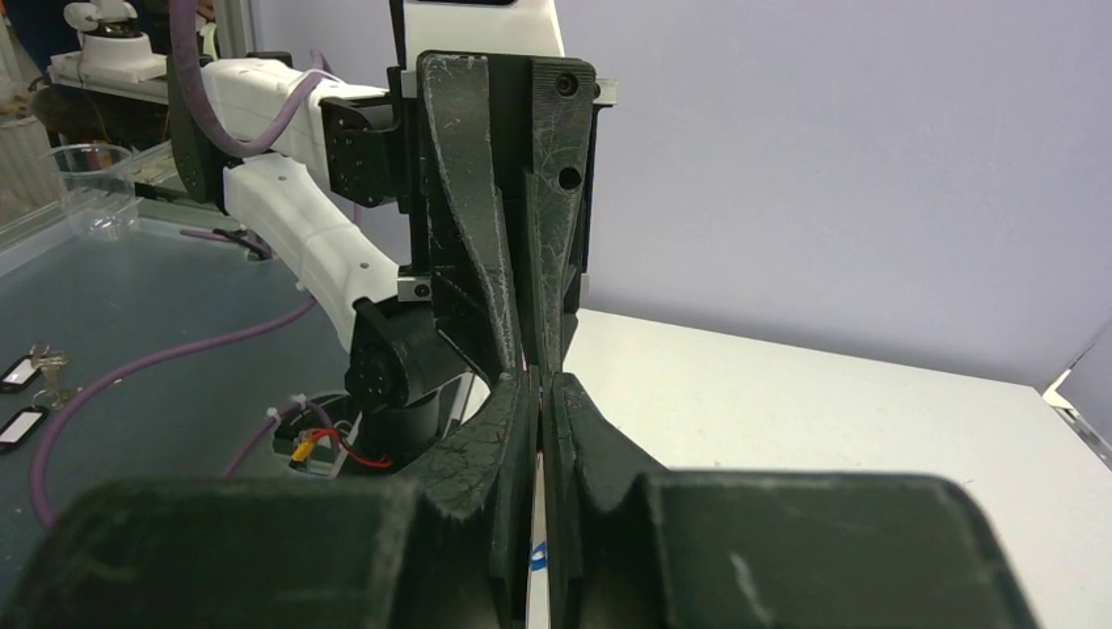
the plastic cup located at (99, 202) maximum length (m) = 0.109
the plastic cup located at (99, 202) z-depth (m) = 0.658
